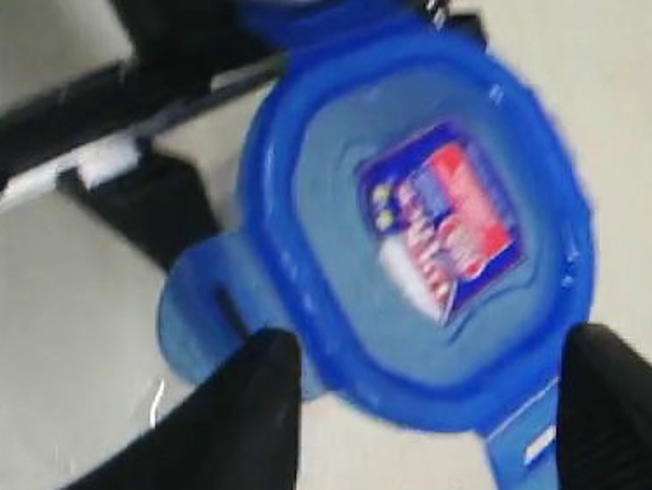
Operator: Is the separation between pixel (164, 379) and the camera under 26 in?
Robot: Yes
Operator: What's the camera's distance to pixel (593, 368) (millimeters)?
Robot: 99 mm
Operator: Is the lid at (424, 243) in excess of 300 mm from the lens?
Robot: No
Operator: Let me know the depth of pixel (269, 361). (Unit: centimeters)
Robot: 10.5 cm
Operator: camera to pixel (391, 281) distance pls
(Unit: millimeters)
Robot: 172 mm
